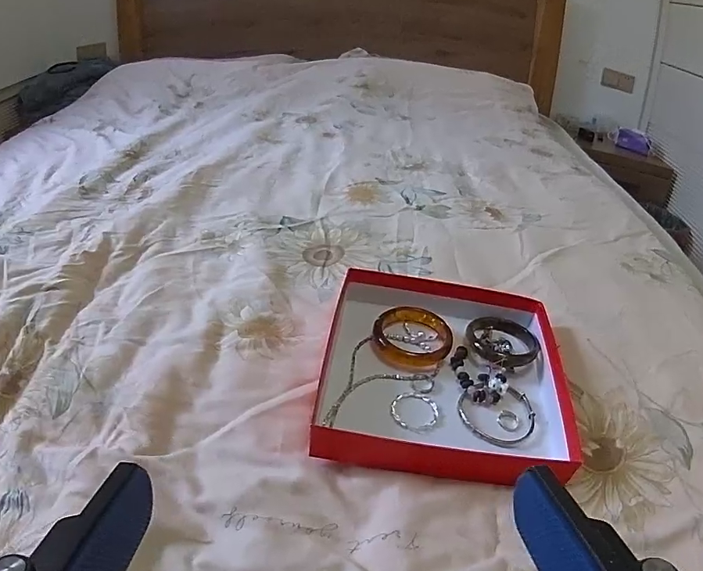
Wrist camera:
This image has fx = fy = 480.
> Is the nightstand at (624, 159) more distant from the camera than 0.69m?
[A] Yes
[B] No
[A]
> I need to know which of the red tray at (432, 466) and the wooden headboard at (337, 13) is farther from the camera.
[A] the red tray
[B] the wooden headboard
[B]
> Is the spot at (379, 482) located more distant from the camera compared to the spot at (234, 26)?
[A] Yes
[B] No
[B]
> Guess how far the spot at (195, 343) is from the lens.
[A] 0.82m
[B] 0.44m
[B]
> Find the distance between the spot at (679, 344) and the camera.
[A] 0.46m
[B] 0.24m
[C] 0.86m
[D] 1.62m
[A]
> In the actual world, the nightstand at (624, 159) is how far from the spot at (195, 343)?
[A] 4.89m
[B] 1.78m
[C] 1.07m
[D] 2.95m
[B]
> What's the distance from my viewpoint to the spot at (657, 136)?
[A] 1.77m
[B] 2.52m
[A]
> Q: distance between the spot at (679, 344) and the red tray at (432, 466)?
[A] 0.35m
[B] 0.17m
[C] 0.74m
[A]
